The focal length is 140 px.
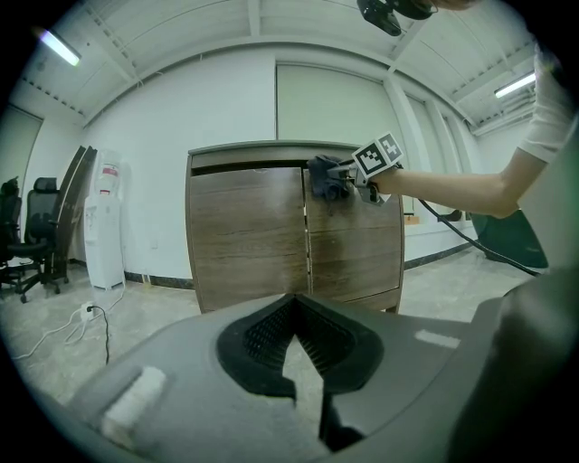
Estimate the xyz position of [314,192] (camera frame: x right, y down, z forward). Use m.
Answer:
(0.068, -0.114, 0.402)

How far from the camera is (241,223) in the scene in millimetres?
388

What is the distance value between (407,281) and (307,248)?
99.7 centimetres

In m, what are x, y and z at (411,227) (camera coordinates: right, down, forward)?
(1.147, -0.021, 1.067)

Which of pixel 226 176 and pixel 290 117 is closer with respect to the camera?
pixel 226 176

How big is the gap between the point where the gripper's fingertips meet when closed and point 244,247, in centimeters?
31.7

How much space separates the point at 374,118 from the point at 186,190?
1.908 metres

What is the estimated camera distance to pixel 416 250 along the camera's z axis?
103.0 cm

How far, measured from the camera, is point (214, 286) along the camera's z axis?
0.382 meters

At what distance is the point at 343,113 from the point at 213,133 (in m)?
1.275

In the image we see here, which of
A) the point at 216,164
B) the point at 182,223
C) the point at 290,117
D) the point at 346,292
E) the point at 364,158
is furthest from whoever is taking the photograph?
the point at 290,117

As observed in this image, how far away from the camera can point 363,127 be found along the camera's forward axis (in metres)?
1.148

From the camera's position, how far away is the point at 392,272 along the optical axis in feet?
1.416

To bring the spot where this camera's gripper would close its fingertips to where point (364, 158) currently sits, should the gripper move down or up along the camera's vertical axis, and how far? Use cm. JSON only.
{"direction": "up", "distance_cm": 20.5}

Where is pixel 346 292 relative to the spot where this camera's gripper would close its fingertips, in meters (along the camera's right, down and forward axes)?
(0.178, 0.160, 0.308)

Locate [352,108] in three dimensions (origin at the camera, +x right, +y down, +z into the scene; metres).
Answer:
(0.664, -1.329, 1.132)

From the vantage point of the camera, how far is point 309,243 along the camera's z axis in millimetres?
408

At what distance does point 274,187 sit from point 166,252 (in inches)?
43.38

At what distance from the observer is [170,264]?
0.865 meters

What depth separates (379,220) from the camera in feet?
1.398

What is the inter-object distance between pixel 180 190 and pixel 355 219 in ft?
3.910

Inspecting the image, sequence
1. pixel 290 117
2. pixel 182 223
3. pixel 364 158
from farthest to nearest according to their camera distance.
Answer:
pixel 290 117 → pixel 182 223 → pixel 364 158

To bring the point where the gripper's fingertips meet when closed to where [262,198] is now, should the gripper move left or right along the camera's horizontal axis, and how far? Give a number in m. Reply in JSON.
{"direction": "left", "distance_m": 0.094}

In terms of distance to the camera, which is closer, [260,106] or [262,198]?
[262,198]

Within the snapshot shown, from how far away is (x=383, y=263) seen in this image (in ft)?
1.403

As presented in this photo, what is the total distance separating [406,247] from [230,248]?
1.378 metres

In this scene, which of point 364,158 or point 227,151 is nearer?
point 364,158
